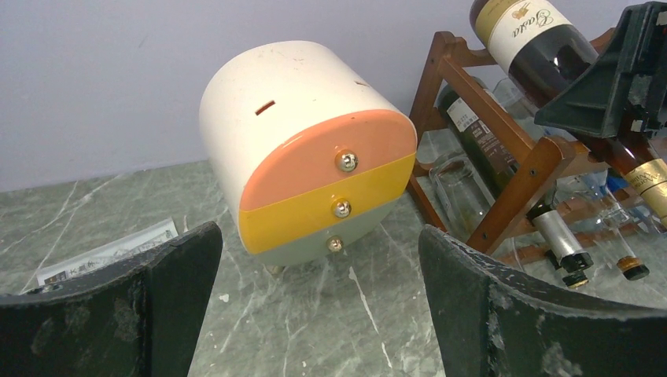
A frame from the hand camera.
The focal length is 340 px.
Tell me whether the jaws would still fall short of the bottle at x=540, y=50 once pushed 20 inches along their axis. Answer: no
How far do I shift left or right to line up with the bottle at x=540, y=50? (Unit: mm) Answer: 219 millimetres right
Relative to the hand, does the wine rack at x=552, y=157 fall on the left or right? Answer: right
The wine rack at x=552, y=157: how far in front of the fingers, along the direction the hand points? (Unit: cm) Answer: approx. 13.1 centimetres
